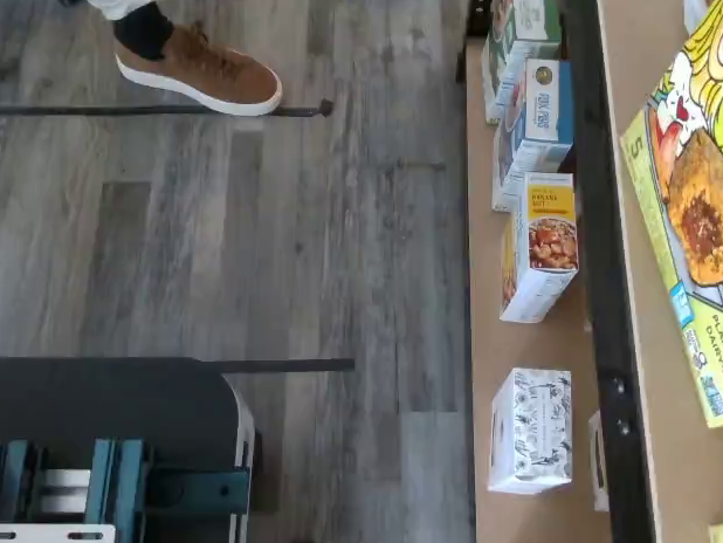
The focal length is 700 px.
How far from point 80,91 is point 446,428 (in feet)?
2.82

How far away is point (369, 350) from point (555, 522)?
0.35m

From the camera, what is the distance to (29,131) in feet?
4.02

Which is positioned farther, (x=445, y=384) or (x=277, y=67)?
(x=277, y=67)

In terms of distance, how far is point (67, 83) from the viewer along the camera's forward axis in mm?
1271

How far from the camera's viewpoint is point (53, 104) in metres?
1.26

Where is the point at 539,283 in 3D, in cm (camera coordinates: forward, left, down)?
(86.2, -21.9, 1.5)

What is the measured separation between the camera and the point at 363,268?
111.1 cm

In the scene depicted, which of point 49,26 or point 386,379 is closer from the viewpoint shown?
point 386,379

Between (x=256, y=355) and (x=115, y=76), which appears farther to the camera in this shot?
(x=115, y=76)

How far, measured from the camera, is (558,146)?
0.88 metres

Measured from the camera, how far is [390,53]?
1263 millimetres

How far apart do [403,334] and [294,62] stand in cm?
53.4

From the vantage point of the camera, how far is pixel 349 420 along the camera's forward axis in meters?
1.02

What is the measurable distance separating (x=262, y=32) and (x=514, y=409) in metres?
0.84

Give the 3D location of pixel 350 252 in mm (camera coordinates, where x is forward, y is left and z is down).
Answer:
(1122, 18, -31)

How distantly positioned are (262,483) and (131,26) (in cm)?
74.0

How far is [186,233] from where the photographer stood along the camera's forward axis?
1.15 metres

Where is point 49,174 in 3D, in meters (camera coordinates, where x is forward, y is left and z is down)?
(1.194, 0.519, -0.160)

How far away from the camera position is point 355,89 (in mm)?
1237

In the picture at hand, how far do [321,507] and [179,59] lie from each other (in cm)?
75.2
